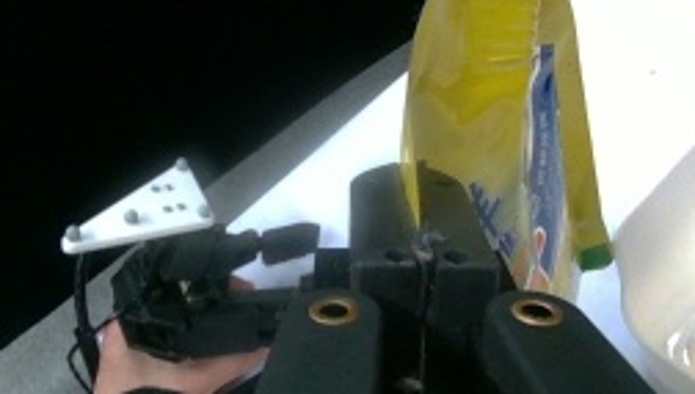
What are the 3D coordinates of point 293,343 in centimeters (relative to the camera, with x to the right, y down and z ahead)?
(-0.6, 1.6, 6.8)

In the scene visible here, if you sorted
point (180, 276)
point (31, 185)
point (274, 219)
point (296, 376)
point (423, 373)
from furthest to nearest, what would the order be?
1. point (31, 185)
2. point (274, 219)
3. point (180, 276)
4. point (423, 373)
5. point (296, 376)

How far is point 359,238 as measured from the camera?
0.090 m

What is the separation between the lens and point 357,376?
0.205 feet

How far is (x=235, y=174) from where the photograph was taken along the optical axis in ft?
5.020

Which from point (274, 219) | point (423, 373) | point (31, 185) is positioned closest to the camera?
point (423, 373)

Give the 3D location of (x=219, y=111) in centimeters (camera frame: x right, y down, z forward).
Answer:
(-28.8, -19.3, 134.6)

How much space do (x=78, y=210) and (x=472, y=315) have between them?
4.349 feet

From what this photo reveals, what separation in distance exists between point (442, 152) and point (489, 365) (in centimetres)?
5.8

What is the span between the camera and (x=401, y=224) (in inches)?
3.70

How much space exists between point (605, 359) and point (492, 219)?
6.4 cm

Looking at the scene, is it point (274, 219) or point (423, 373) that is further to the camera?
point (274, 219)

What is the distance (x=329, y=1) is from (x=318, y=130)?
1.144ft

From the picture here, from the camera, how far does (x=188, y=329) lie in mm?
316

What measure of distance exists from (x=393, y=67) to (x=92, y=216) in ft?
2.674

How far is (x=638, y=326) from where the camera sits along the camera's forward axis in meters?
0.276

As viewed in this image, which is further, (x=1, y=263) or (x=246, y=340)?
(x=1, y=263)

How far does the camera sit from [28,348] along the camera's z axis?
1.504m

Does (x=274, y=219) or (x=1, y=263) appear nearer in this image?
(x=274, y=219)

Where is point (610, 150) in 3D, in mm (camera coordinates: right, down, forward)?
(171, -30, 389)

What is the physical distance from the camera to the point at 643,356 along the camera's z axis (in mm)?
297

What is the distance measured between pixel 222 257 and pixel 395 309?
0.299 m

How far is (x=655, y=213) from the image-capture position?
25.8 cm
